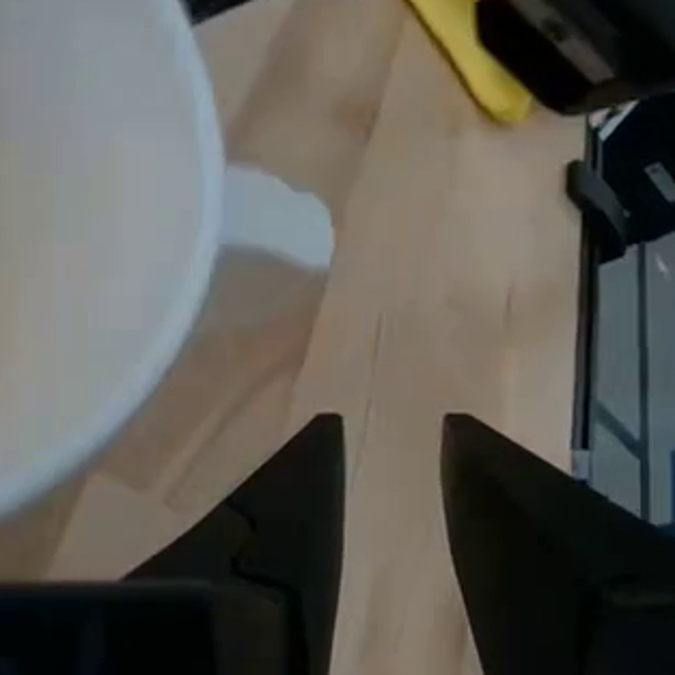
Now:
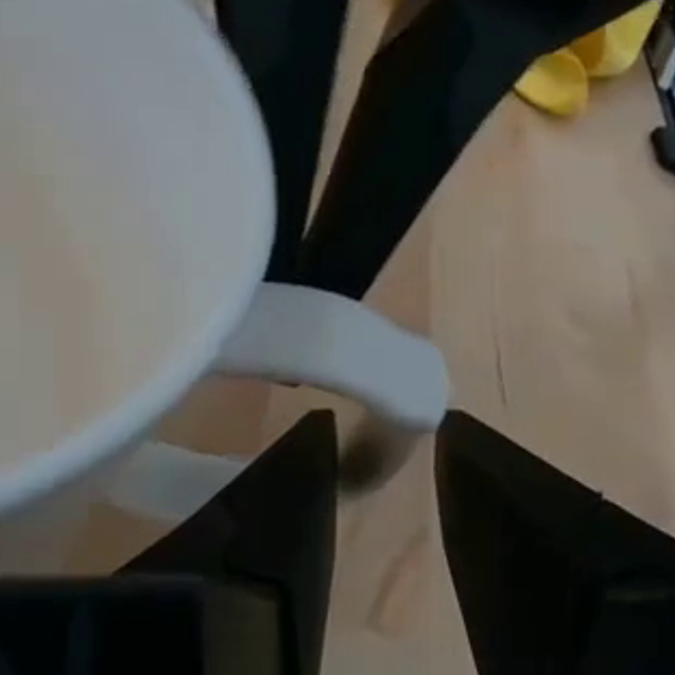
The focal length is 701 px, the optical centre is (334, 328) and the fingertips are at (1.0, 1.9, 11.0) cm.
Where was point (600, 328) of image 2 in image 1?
[474, 321]
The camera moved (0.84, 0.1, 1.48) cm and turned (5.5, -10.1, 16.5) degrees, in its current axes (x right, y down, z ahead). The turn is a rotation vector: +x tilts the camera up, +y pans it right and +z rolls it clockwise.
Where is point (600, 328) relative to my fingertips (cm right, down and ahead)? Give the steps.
Match in image 1: (474, 321)
Lens distortion: small
With the camera's turn undone = (474, 321) rotated by (-5.5, 10.1, -16.5) degrees = (609, 329)
Shift in x = 609 - 600 = 9 px, too small to triangulate
Depth ≈ 25.4 cm
Right of the camera = (x - centre x) × depth / focal length = (600 - 334) × 25.4 / 701 = 9.6 cm
Down from the camera = (y - centre y) × depth / focal length = (328 - 328) × 25.4 / 701 = 0.0 cm
From the fingertips = (right, down, depth) - fingertips = (9.6, 0.0, 25.4) - (1.0, 1.9, 11.0) = (8.6, -1.9, 14.4) cm
Between the fingers? no
